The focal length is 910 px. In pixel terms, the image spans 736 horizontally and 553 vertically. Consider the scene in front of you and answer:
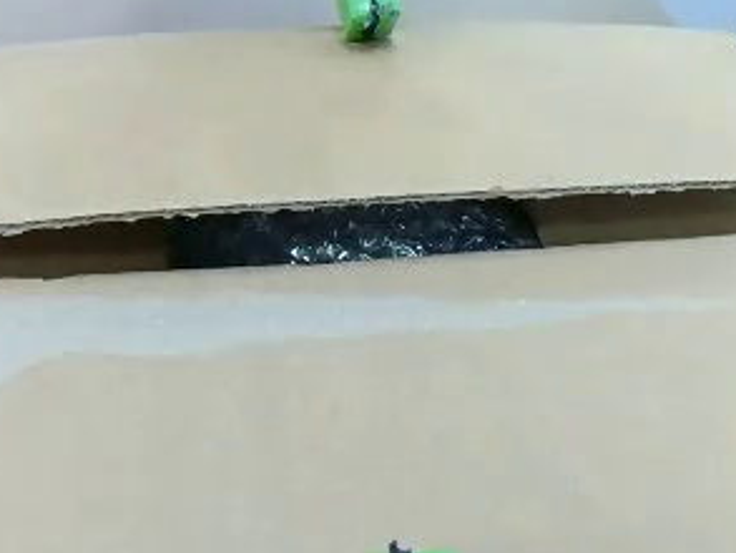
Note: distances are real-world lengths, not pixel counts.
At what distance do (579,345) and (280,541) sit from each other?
0.275 ft

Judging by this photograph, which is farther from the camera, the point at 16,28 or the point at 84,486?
the point at 16,28

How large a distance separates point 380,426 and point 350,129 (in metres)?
0.090

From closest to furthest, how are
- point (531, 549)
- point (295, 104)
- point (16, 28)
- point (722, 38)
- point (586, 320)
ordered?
point (531, 549), point (586, 320), point (295, 104), point (722, 38), point (16, 28)

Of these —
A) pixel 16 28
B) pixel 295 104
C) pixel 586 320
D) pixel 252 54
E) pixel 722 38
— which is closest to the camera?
pixel 586 320

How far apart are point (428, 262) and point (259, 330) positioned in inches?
1.77

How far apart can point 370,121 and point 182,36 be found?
3.45 inches

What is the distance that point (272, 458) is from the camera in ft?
0.584

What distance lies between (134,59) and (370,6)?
0.252 ft

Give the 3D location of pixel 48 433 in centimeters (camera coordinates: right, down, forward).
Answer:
(-6.6, 3.2, 17.7)

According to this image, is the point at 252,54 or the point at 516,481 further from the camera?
the point at 252,54

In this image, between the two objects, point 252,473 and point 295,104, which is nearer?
point 252,473

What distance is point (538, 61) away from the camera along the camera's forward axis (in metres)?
0.292

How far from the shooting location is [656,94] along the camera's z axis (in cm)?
27.5

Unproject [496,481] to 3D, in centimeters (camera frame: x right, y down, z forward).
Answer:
(2.6, 4.1, 17.9)

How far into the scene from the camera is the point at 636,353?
0.675ft

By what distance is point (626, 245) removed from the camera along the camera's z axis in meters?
0.230

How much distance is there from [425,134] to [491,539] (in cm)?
11.4

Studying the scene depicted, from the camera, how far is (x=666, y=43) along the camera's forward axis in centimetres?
31.9

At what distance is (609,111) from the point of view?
261 millimetres

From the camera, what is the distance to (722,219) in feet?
0.865

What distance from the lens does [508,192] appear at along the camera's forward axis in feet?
0.718

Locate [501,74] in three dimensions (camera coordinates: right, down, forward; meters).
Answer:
(0.042, -0.064, 0.281)
